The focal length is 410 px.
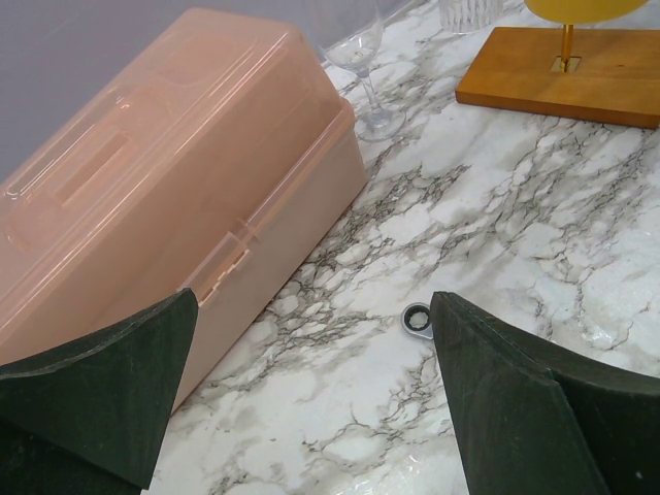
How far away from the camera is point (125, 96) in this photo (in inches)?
15.06

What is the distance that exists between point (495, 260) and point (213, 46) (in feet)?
1.085

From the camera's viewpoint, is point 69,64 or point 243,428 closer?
point 243,428

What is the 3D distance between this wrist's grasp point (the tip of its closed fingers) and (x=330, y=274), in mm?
305

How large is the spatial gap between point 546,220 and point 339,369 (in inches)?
9.81

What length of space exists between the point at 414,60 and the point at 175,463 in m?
0.595

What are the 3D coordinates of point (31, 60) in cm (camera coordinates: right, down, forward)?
(-38.1, -24.3, 50.5)

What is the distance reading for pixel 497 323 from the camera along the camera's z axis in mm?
109

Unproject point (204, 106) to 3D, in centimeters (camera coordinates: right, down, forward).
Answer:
(-10.4, -11.8, 32.5)

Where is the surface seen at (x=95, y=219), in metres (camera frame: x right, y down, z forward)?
(-0.181, -0.025, 0.305)

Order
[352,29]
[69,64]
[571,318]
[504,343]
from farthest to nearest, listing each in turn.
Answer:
[69,64], [352,29], [571,318], [504,343]

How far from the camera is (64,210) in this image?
32.6 centimetres

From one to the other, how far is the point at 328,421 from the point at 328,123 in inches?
11.17

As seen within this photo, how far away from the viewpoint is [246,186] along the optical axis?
14.16 inches

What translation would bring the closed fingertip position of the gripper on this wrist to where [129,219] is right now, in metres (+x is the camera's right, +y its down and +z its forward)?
(-0.149, -0.044, 0.157)

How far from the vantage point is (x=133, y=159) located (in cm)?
32.8

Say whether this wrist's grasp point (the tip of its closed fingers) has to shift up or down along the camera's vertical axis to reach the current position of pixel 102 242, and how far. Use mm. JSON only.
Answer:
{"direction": "up", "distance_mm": 26}

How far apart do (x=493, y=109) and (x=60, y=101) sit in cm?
57.3

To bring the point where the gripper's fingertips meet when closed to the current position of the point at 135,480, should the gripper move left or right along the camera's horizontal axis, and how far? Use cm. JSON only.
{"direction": "left", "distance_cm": 4.4}

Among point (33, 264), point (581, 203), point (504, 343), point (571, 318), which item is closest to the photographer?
point (504, 343)

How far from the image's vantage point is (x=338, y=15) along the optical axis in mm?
399

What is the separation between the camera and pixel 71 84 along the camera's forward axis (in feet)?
1.776

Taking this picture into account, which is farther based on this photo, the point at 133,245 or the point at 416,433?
the point at 416,433

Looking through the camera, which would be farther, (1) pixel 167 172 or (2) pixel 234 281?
(2) pixel 234 281

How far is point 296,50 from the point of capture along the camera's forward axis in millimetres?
342

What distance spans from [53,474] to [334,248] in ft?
1.323

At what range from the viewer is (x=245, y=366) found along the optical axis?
1.433 ft
